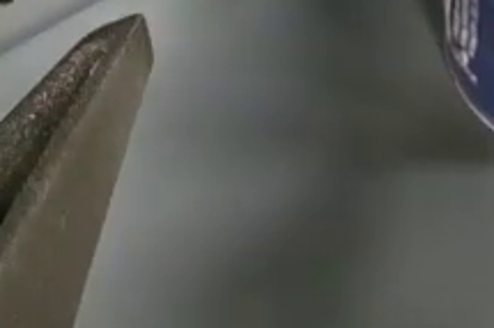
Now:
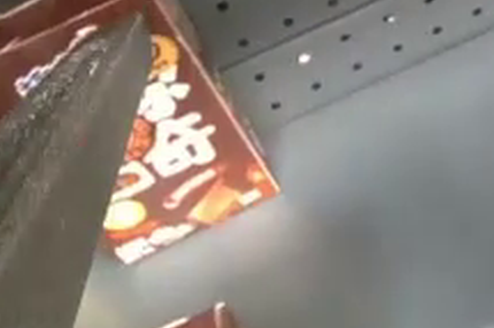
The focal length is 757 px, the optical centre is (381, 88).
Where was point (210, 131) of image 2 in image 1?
out of view
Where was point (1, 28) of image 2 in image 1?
out of view
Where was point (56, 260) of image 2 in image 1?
on the gripper
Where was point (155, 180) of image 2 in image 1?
out of view
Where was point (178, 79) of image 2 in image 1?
out of view
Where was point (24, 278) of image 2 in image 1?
on the gripper
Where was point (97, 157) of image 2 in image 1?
on the gripper
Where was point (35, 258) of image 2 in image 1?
on the gripper
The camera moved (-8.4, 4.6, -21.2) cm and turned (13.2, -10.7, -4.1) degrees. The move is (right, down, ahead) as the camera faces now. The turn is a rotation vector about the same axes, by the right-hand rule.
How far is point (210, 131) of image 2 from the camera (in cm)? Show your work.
In image 1: out of view, so can't triangulate
Depth by eye ~ 34.8 cm
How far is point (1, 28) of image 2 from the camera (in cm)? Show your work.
In image 1: out of view, so can't triangulate
Depth by eye ~ 28.1 cm
